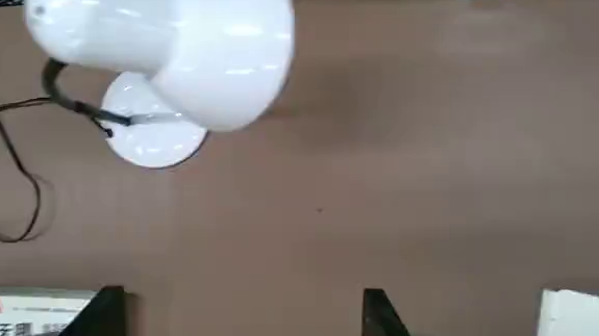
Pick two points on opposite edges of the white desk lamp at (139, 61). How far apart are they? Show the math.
True span ~ 12.5 cm
Endpoints: (59, 60), (288, 64)
Span in the image = sqrt((288 - 59)**2 + (64 - 60)**2) = 229 px
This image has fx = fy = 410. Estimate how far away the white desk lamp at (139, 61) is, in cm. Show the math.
Depth = focal length * true span / span in the image = 410 * 12.5 / 229 = 22.4 cm
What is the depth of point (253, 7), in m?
0.231
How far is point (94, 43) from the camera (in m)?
0.199
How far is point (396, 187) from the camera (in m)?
0.507
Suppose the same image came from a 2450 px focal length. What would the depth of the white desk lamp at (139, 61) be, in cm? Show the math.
Depth = focal length * true span / span in the image = 2450 * 12.5 / 229 = 133.7 cm
